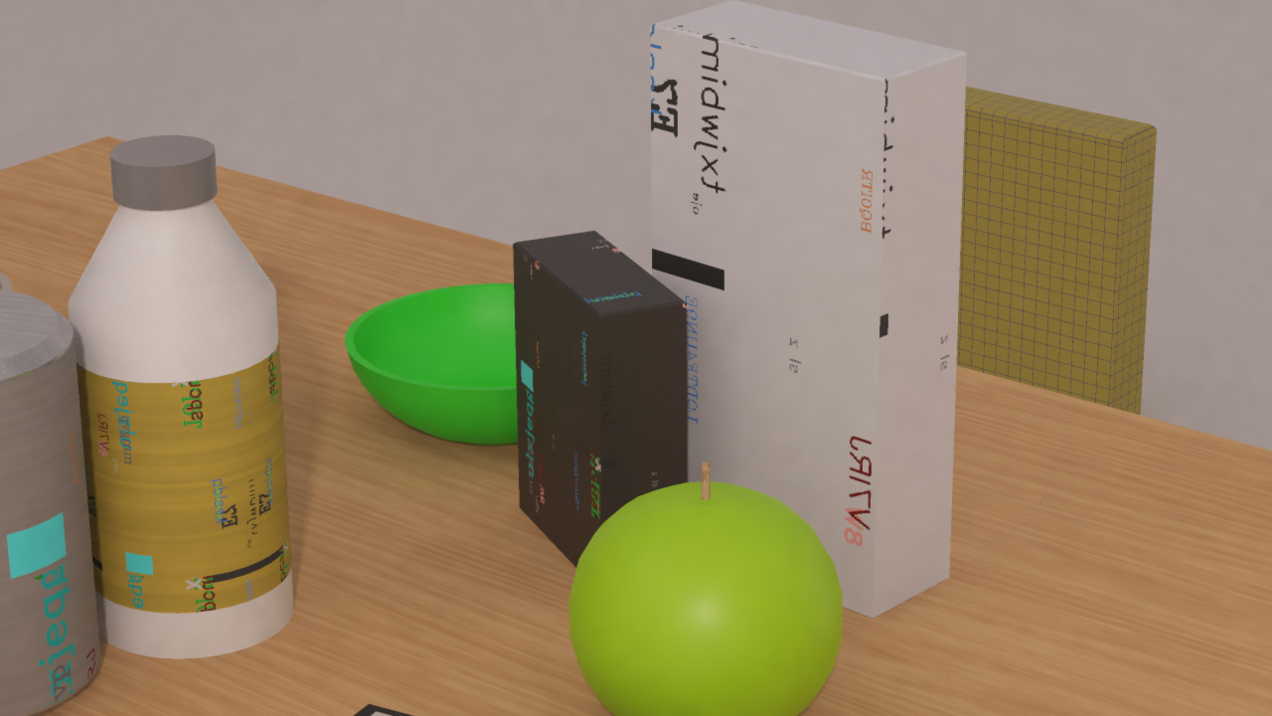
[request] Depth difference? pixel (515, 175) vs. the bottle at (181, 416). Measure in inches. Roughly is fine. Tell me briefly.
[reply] About 103 in further away.
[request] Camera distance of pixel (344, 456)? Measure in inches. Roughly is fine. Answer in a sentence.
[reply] It's roughly 41 in from the lens.
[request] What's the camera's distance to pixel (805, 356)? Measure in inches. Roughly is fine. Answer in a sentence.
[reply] It's about 36 in away.
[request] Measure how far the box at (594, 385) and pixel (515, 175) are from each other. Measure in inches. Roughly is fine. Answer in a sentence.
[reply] It's about 102 in.
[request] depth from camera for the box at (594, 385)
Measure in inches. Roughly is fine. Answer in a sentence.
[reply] The camera is 36 in from the box at (594, 385).
